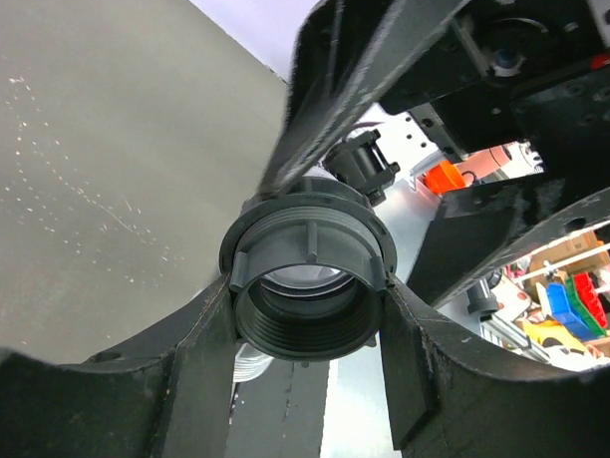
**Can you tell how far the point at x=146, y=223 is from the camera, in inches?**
15.7 in

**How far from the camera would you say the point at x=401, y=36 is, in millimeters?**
116 mm

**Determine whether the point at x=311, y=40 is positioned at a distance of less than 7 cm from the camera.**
nope

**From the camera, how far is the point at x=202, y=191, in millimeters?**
466 mm

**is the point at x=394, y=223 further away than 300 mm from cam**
yep

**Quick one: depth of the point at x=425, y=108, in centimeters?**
18.3 cm

